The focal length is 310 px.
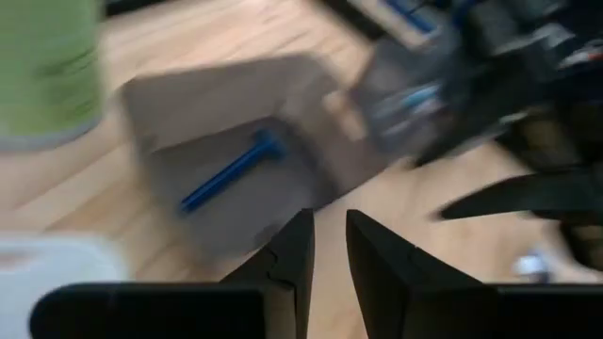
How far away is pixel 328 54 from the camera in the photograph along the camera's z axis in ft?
1.541

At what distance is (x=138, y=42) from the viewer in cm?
32.6

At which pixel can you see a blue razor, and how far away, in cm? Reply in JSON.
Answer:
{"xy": [227, 170], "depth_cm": 26.5}

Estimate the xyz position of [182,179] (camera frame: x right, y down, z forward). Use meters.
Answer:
(-0.105, 0.006, 0.262)

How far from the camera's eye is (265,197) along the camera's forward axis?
0.289 metres

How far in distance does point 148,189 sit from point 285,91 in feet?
0.550

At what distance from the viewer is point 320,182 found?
12.82 inches

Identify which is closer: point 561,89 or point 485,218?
point 561,89

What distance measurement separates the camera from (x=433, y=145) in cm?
17.1

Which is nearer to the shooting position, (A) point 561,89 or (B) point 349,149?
(A) point 561,89

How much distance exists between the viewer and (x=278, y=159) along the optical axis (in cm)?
31.2

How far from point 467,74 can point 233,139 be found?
211 mm

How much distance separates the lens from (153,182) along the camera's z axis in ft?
0.823

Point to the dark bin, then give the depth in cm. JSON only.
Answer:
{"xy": [236, 141], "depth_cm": 30.7}

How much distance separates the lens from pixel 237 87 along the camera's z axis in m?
0.271

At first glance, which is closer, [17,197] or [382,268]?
[382,268]

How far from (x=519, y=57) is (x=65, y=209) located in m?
0.306

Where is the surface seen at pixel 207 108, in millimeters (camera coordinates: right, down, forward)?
(-84, -56, 267)

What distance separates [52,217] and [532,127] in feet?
1.049
